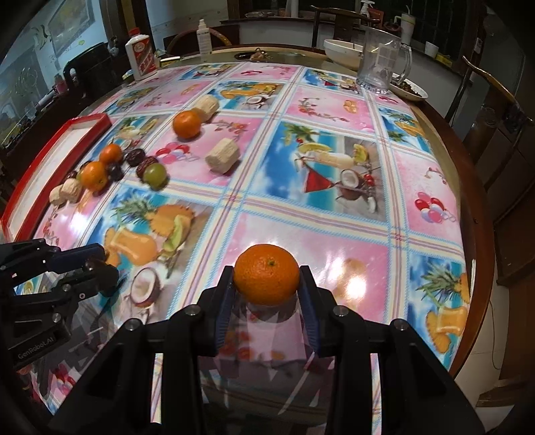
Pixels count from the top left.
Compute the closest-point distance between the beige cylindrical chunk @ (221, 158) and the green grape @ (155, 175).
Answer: 42 mm.
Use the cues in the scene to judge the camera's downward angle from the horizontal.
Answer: 58 deg.
